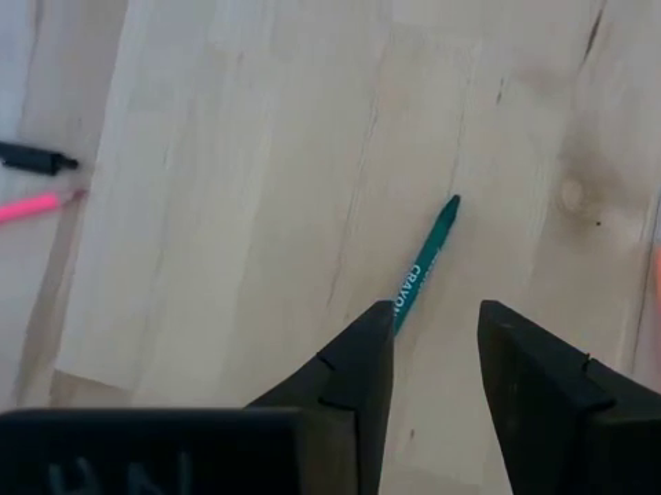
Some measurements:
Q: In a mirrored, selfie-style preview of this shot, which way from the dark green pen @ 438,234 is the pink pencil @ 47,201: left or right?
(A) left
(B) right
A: B
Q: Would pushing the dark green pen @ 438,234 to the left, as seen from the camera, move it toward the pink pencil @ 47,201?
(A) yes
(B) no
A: A
